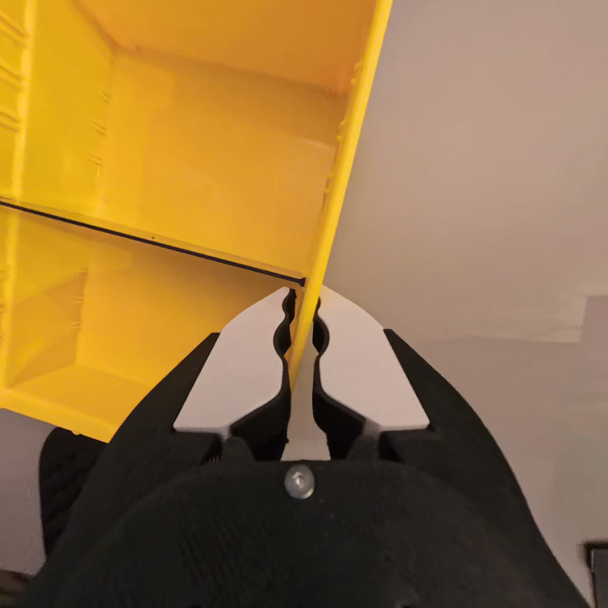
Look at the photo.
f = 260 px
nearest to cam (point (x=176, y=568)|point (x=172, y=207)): point (x=176, y=568)
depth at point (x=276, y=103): 17.9 cm
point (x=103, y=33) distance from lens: 17.4 cm
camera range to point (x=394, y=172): 18.5 cm
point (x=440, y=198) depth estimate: 18.4 cm
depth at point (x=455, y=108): 17.5 cm
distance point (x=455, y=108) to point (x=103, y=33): 24.6 cm
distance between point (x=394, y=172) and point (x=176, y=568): 21.7 cm
